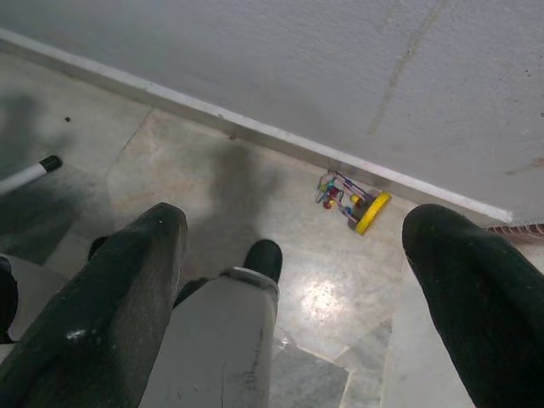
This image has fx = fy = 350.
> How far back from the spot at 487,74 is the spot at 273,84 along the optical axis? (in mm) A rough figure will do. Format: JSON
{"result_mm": 146}
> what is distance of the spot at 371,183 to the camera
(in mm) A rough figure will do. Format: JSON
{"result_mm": 600}
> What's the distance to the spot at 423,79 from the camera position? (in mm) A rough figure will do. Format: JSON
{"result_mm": 299}
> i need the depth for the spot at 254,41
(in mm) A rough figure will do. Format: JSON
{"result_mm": 340}
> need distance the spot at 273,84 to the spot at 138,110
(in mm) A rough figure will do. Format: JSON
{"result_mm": 394}
